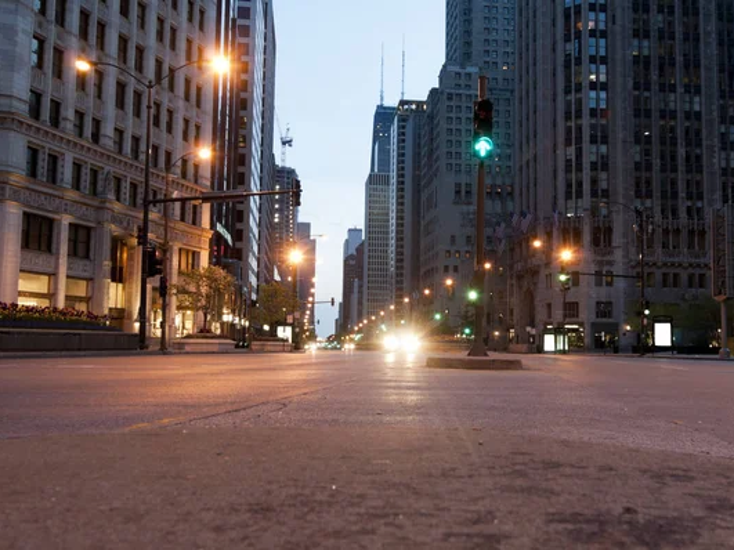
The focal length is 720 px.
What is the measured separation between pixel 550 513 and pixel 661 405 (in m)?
7.16

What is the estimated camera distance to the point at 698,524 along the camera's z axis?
9.74 ft

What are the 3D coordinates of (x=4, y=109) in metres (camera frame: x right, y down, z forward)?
(-21.58, -9.84, 43.17)

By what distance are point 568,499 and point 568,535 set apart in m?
0.63

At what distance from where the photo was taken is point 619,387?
1353 centimetres

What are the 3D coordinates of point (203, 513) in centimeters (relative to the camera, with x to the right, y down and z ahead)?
(-69, 101, 304)

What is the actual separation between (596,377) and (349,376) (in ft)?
21.3

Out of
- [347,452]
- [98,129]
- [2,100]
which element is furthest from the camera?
[98,129]

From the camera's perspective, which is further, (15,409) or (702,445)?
(15,409)

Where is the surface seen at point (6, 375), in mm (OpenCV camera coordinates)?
(-6924, 1925, 13905)

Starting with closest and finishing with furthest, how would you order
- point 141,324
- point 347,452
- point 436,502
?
point 436,502 < point 347,452 < point 141,324

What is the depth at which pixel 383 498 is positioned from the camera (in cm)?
336

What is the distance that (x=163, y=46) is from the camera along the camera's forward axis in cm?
5913

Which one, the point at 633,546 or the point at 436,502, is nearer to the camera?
the point at 633,546

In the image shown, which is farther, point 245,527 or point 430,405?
point 430,405

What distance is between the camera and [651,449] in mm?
5162

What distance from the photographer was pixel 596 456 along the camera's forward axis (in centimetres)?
473

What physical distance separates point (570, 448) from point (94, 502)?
3.27m

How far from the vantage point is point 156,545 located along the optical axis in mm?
2585

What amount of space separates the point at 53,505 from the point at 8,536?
48cm

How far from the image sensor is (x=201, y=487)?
3553 mm

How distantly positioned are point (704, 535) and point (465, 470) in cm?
151

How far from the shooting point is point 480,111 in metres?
18.4
